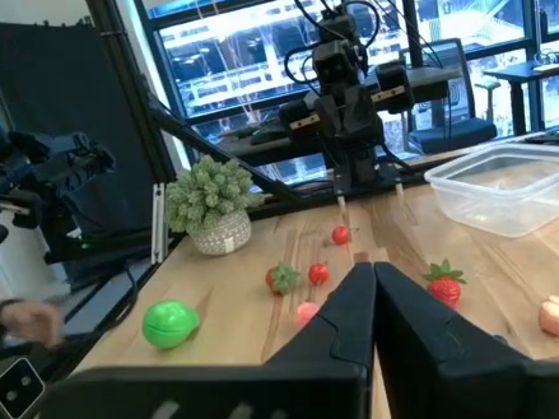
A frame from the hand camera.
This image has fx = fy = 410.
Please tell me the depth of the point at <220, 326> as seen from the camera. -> Estimated at 47.2 centimetres.
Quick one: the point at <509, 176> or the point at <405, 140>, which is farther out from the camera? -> The point at <405, 140> lies farther out.
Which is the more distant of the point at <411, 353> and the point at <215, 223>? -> The point at <215, 223> sits farther back.
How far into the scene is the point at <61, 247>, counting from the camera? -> The camera is 81.0 centimetres from the point at <61, 247>.
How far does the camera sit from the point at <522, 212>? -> It's roughly 45.6 centimetres from the lens.
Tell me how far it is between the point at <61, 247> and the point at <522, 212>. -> About 77.0 centimetres, straight-line.
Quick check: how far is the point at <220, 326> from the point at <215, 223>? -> 19.7 centimetres
